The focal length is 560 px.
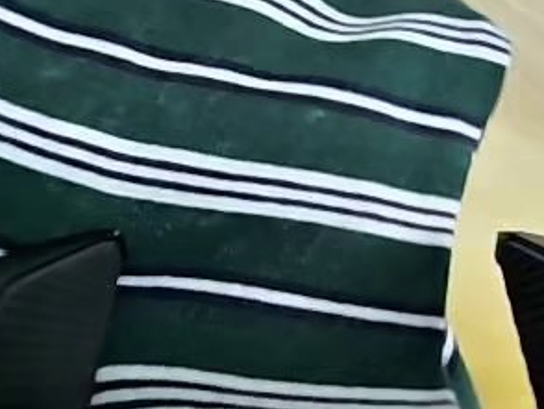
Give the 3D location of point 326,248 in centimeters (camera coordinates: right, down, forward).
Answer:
(1.1, 0.9, 11.6)

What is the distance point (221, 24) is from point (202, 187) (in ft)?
0.152

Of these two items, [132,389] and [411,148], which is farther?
[411,148]

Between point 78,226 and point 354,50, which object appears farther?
point 354,50

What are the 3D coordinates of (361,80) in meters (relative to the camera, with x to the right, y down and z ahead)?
(0.023, -0.031, 0.140)

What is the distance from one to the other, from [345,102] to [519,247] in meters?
0.061

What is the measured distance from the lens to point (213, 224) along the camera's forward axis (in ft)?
0.357

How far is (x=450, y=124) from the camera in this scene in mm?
150

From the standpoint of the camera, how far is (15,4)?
0.114m

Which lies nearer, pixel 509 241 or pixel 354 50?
pixel 509 241

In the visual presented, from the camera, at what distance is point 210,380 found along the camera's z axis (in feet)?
0.314

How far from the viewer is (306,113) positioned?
12.9cm

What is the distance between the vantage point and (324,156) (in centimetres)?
12.6

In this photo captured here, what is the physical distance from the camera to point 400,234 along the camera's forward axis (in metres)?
0.125

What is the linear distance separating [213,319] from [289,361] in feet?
0.052

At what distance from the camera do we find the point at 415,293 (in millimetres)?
119

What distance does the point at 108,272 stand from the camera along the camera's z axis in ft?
0.296

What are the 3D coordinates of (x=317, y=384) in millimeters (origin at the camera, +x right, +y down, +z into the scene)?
(8, 32, 102)

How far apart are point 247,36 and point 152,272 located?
0.066 meters

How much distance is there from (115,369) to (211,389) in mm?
16
